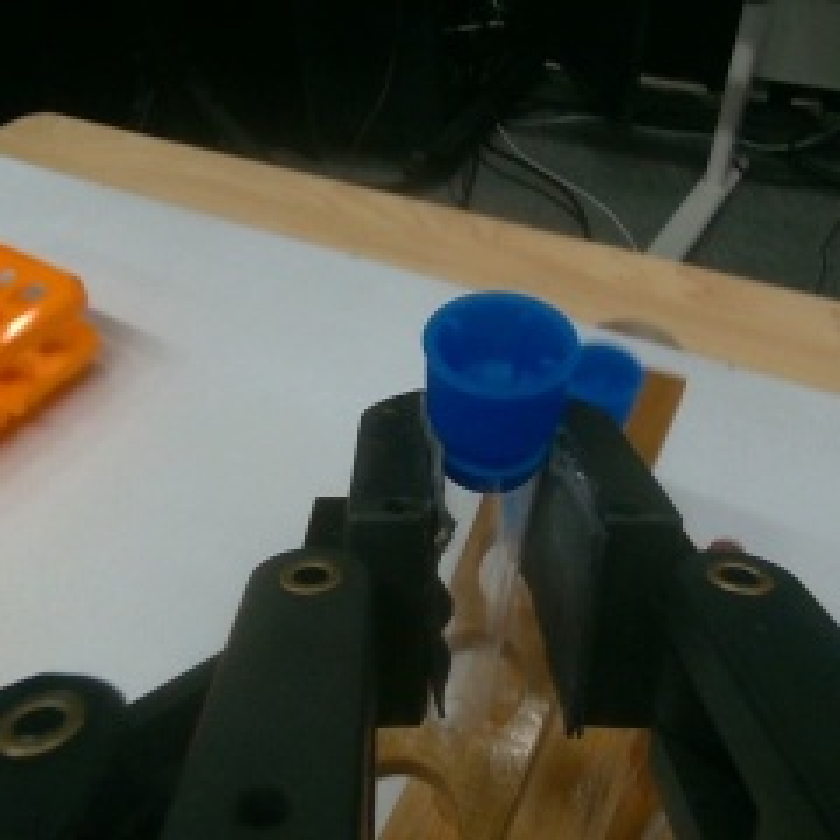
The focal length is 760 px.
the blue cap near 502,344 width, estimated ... 1.3 cm
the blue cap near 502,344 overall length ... 1.9 cm
